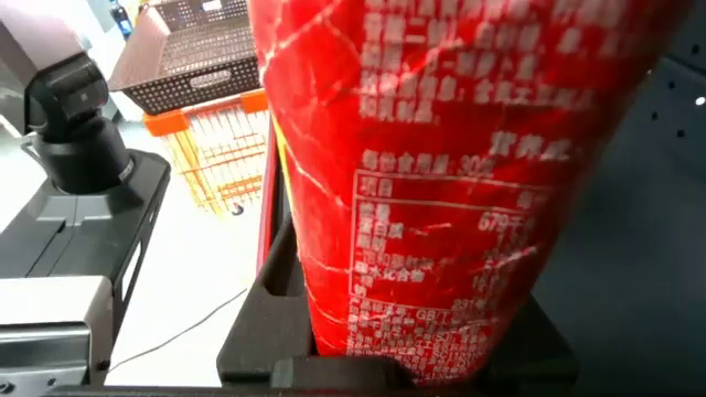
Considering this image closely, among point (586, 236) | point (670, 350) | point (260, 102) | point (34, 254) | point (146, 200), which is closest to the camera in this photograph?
point (670, 350)

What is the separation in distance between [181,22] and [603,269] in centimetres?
118.9

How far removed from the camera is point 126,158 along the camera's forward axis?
447 millimetres

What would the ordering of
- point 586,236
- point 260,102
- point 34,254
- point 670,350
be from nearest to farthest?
point 670,350 < point 586,236 < point 34,254 < point 260,102

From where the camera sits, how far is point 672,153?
26.0cm

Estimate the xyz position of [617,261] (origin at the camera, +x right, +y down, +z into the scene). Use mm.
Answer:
(166, 42, 222)

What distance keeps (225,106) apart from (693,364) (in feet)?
2.400

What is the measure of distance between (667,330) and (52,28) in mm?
542

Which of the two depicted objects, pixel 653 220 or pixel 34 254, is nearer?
pixel 653 220

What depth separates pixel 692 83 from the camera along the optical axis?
0.797 ft

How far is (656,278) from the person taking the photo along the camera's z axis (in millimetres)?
211

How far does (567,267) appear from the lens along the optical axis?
0.729 feet

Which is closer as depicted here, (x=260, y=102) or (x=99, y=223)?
(x=99, y=223)

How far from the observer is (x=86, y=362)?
12.20 inches

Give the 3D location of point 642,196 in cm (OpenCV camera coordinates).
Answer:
(21.0, 0.1, 25.6)

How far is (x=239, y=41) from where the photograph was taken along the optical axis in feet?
3.109

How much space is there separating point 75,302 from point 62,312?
0.038 ft

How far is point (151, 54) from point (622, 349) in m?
1.008

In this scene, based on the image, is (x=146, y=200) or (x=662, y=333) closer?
(x=662, y=333)

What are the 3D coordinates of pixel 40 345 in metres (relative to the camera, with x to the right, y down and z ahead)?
(-0.262, 0.127, 0.301)

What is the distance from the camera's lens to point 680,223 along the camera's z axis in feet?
0.773

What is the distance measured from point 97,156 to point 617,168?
0.512 m

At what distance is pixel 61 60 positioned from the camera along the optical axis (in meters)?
0.352
